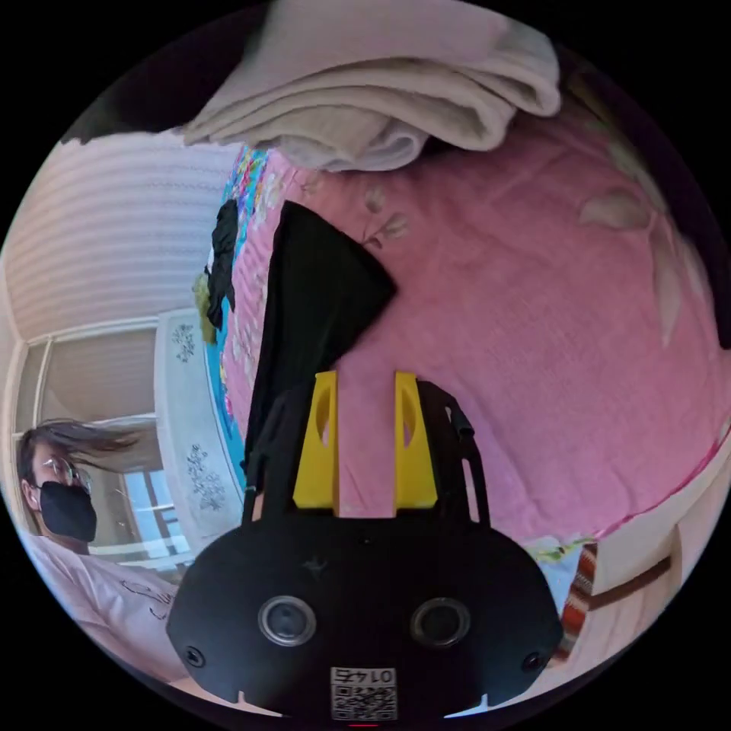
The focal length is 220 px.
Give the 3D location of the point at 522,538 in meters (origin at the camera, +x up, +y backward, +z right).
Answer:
(-0.134, -0.117, 0.127)

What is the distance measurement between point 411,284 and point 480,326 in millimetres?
67

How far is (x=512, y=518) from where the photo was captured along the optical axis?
0.404ft

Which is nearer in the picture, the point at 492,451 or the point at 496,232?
the point at 496,232

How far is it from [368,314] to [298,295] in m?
0.152

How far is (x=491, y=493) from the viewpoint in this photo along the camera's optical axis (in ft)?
0.446

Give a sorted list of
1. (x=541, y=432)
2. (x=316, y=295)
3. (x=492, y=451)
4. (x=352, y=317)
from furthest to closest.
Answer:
(x=316, y=295) → (x=352, y=317) → (x=492, y=451) → (x=541, y=432)

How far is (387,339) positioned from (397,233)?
9.7 cm

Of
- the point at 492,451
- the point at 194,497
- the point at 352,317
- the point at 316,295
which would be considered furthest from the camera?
the point at 194,497

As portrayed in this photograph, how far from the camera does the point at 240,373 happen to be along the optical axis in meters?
0.694

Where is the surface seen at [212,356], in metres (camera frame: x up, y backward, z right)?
(0.142, -1.398, -1.183)

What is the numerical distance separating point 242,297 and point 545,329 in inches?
26.34

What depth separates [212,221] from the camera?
1199 millimetres

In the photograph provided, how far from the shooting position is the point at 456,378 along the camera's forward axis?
14.9 centimetres

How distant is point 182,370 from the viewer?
1431 mm

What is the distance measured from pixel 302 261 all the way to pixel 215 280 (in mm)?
976

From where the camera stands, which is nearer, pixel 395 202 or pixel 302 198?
pixel 395 202

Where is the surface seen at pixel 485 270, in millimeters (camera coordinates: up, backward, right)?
(70, -121, 79)

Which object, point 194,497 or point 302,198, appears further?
point 194,497

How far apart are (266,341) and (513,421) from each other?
17.21 inches

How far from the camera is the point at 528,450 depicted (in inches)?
4.52

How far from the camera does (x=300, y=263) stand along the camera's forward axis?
0.915 ft

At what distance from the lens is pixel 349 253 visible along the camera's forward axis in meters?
0.206
